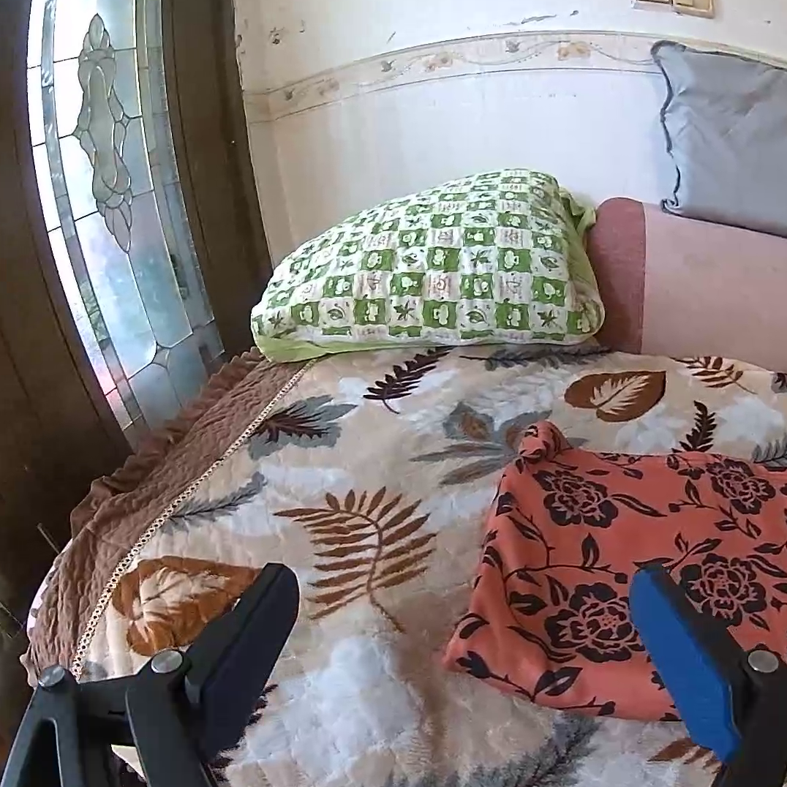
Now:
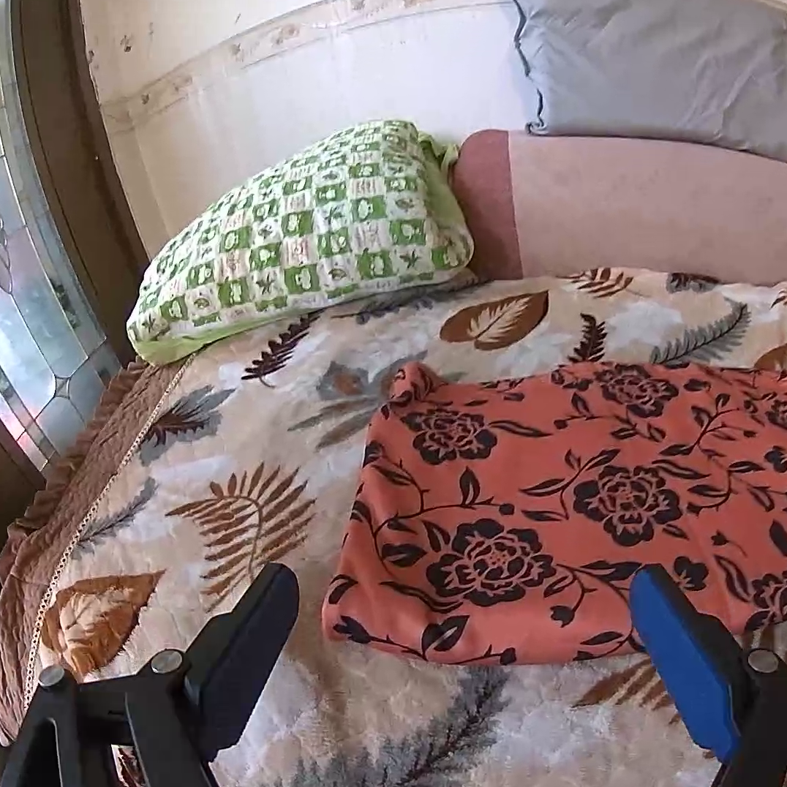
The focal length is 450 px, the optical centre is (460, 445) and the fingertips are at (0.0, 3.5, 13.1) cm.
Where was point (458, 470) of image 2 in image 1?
[581, 534]
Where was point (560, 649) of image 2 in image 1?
[654, 709]
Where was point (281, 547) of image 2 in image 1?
[402, 573]
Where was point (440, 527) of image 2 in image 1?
[561, 584]
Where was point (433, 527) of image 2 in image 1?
[555, 583]
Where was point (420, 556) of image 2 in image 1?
[541, 608]
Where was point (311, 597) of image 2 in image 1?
[427, 626]
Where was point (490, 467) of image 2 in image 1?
[609, 537]
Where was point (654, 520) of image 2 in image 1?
[743, 608]
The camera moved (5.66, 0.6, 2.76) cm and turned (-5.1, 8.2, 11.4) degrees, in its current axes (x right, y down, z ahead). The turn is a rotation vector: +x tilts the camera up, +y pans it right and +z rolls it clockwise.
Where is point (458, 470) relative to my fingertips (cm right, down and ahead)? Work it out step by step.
Match in image 1: (581, 534)
Lens distortion: too large to triangulate
Estimated depth: about 32.8 cm
Right of the camera = (x - centre x) * depth / focal length = (458 - 460) * 32.8 / 450 = -0.1 cm
Down from the camera = (y - centre y) * depth / focal length = (470 - 445) * 32.8 / 450 = 1.8 cm
Offset = (right, down, depth) - fingertips = (-0.1, 1.8, 32.8) - (0.0, 3.5, 13.1) = (-0.1, -1.7, 19.7) cm
Is that point where the fingertips would close? no
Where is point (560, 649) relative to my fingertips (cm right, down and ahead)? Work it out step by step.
Match in image 1: (654, 709)
Lens distortion: too large to triangulate
Estimated depth: about 22.3 cm
Right of the camera: about 5.4 cm
Down from the camera: about 11.1 cm
Offset = (right, down, depth) - fingertips = (5.4, 11.1, 22.3) - (0.0, 3.5, 13.1) = (5.4, 7.6, 9.2) cm
Is that point where the fingertips would close? no
